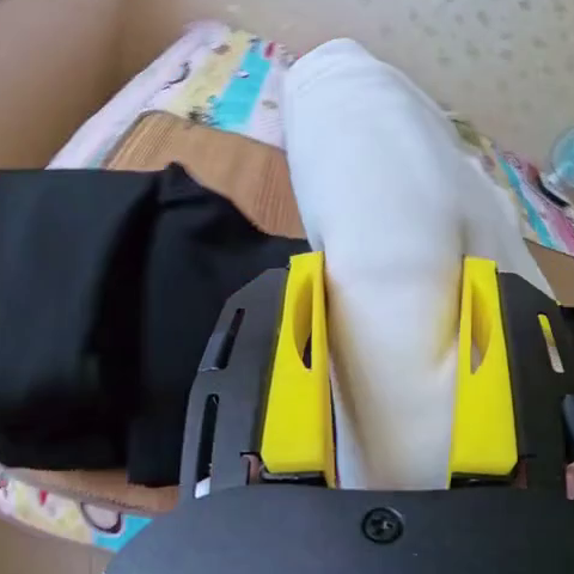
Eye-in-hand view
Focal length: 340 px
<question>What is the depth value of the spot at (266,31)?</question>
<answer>Its depth is about 47.1 inches.</answer>
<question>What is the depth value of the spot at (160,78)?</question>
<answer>Its depth is about 33.8 inches.</answer>
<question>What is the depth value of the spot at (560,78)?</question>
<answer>Its depth is about 42.3 inches.</answer>
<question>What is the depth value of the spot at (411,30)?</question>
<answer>Its depth is about 43.3 inches.</answer>
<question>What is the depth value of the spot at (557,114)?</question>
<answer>Its depth is about 48.4 inches.</answer>
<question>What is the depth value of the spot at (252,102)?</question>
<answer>Its depth is about 36.3 inches.</answer>
